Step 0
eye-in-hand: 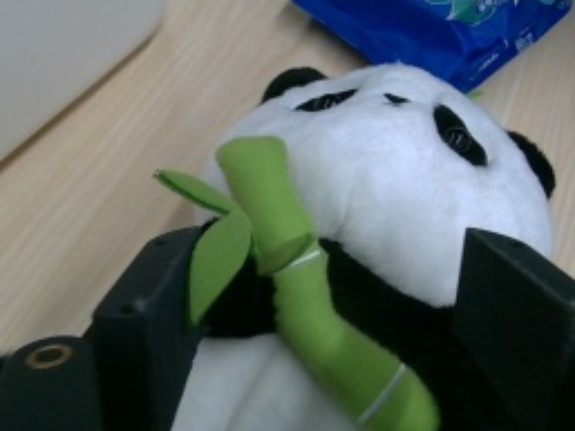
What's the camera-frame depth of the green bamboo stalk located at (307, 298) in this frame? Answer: 12.9 cm
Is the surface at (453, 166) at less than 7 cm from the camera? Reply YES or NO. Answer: NO
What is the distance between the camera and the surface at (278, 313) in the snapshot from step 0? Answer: 12.5 cm
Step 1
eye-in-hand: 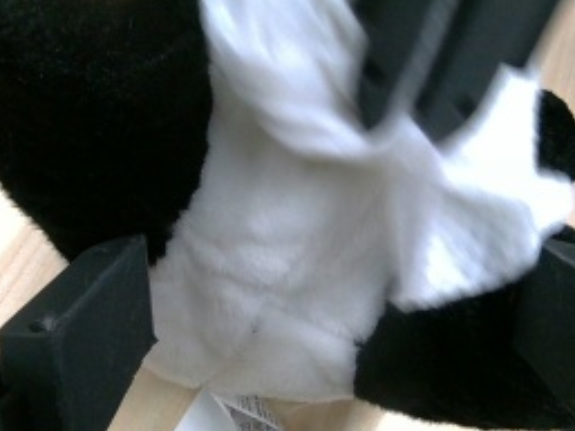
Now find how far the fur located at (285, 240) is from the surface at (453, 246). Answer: 3.3 cm
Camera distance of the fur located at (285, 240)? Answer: 10.1 cm
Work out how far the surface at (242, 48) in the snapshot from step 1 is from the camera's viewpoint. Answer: 8.2 cm
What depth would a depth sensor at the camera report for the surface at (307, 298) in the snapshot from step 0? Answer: 12.9 cm
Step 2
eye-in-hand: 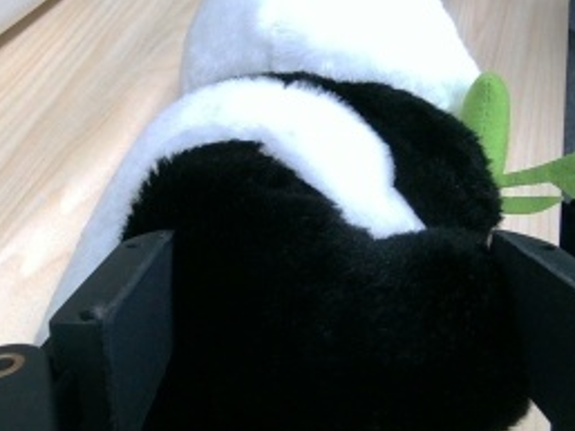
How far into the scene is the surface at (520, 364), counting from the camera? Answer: 8.3 cm
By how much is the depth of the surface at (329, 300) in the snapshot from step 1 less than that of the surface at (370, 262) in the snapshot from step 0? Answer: 3.8 cm
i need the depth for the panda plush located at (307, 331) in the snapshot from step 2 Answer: 8.1 cm
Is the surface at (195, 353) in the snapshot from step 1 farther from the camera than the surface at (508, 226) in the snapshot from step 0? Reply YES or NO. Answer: NO
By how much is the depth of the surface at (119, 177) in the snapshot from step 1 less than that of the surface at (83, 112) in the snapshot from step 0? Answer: 18.1 cm
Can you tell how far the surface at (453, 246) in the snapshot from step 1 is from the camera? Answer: 9.0 cm
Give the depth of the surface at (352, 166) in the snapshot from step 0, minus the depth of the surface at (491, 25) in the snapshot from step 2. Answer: -20.7 cm
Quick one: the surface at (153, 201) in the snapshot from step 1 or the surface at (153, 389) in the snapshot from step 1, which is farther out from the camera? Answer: the surface at (153, 389) in the snapshot from step 1
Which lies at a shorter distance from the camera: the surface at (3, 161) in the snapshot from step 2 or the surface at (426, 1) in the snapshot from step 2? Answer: the surface at (426, 1) in the snapshot from step 2
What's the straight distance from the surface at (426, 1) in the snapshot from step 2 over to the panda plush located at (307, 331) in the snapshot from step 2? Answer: 14.0 cm
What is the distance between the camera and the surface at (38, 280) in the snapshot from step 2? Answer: 21.7 cm
